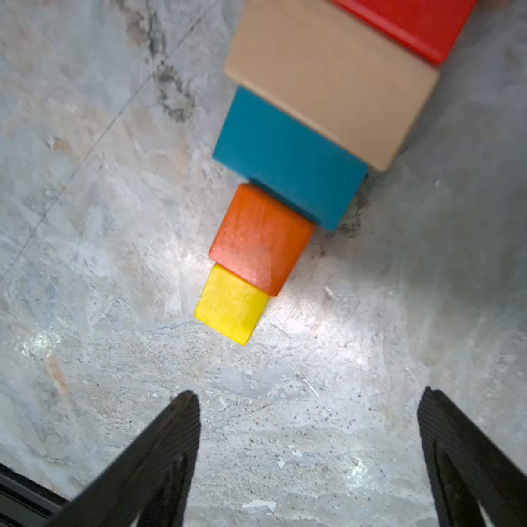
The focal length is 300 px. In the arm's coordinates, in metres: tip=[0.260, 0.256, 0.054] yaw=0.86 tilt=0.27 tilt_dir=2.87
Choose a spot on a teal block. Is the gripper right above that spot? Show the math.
Teal block: at (270, 149)
Where the gripper would land: (319, 347)
Offset right in the image ~ -0.017 m
Offset up in the image ~ 0.083 m
Image right, in the arm's axes = (cos(yaw), sin(yaw)) = (cos(0.86), sin(0.86)) = (0.652, 0.758)
Image up, in the arm's axes = (-sin(yaw), cos(yaw)) = (-0.758, 0.652)
Move = offset right * image right + offset up * image up = -0.017 * (0.652, 0.758) + 0.083 * (-0.758, 0.652) = (-0.074, 0.041) m
Goal = tip + move = (0.260, 0.256) + (-0.074, 0.041) = (0.186, 0.297) m
Length of the move = sqrt((-0.074)**2 + 0.041**2) = 0.085 m
Lined up (within 0.02 m)? 0.085 >= 0.02, so no
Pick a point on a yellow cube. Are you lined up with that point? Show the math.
Yellow cube: at (232, 302)
Where the gripper would land: (319, 347)
Offset right in the image ~ -0.034 m
Offset up in the image ~ 0.027 m
Image right, in the arm's axes = (cos(yaw), sin(yaw)) = (cos(0.86), sin(0.86)) = (0.652, 0.758)
Image up, in the arm's axes = (-sin(yaw), cos(yaw)) = (-0.758, 0.652)
Move = offset right * image right + offset up * image up = -0.034 * (0.652, 0.758) + 0.027 * (-0.758, 0.652) = (-0.043, -0.008) m
Goal = tip + move = (0.260, 0.256) + (-0.043, -0.008) = (0.217, 0.248) m
Length of the move = sqrt((-0.043)**2 + (-0.008)**2) = 0.044 m
Lined up (within 0.02 m)? 0.044 >= 0.02, so no
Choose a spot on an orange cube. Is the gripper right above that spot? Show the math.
Orange cube: at (264, 233)
Where the gripper would land: (319, 347)
Offset right in the image ~ -0.019 m
Offset up in the image ~ 0.055 m
Image right, in the arm's axes = (cos(yaw), sin(yaw)) = (cos(0.86), sin(0.86)) = (0.652, 0.758)
Image up, in the arm's axes = (-sin(yaw), cos(yaw)) = (-0.758, 0.652)
Move = offset right * image right + offset up * image up = -0.019 * (0.652, 0.758) + 0.055 * (-0.758, 0.652) = (-0.054, 0.021) m
Goal = tip + move = (0.260, 0.256) + (-0.054, 0.021) = (0.206, 0.277) m
Length of the move = sqrt((-0.054)**2 + 0.021**2) = 0.058 m
Lined up (within 0.02 m)? 0.058 >= 0.02, so no
